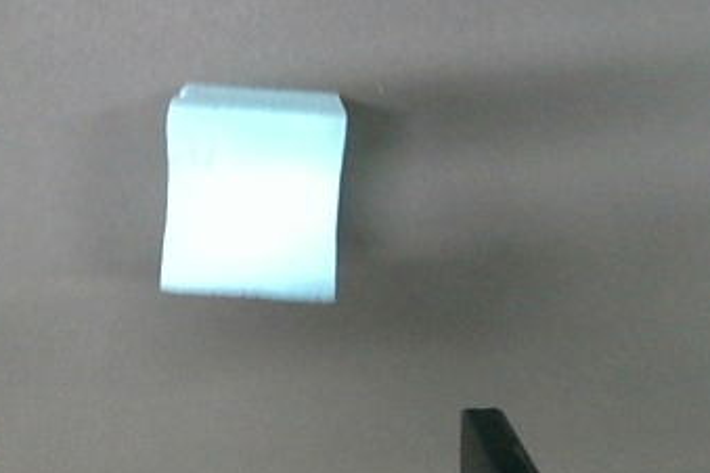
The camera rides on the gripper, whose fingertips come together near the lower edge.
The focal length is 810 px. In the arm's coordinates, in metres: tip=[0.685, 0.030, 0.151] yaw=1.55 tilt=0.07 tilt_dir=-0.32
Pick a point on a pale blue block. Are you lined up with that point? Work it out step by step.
Pale blue block: pixel (256, 153)
Where the gripper would land: (254, 294)
Offset right in the image ≈ 0.002 m
Offset up in the image ≈ 0.047 m
Image right, in the arm's axes = (cos(yaw), sin(yaw)) = (cos(1.55), sin(1.55)) = (0.021, 1.000)
Image up, in the arm's axes = (-sin(yaw), cos(yaw)) = (-1.000, 0.021)
Move = offset right · image right + offset up · image up = 0.002 · (0.021, 1.000) + 0.047 · (-1.000, 0.021) = (-0.047, 0.003) m
New position = tip + move = (0.685, 0.030) + (-0.047, 0.003) = (0.638, 0.033) m
Length of the move = √((-0.047)² + 0.003²) = 0.047 m
Lined up (within 0.02 m)? 0.047 ≥ 0.02, so no
